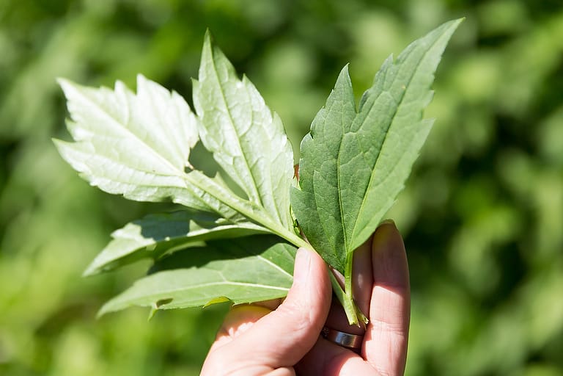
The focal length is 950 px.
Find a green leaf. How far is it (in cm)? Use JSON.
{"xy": [364, 150], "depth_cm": 38.3}
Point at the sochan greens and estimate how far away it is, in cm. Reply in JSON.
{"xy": [256, 167], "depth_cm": 42.2}
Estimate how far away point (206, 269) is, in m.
0.434
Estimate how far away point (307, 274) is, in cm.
40.3
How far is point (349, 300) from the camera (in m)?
0.410
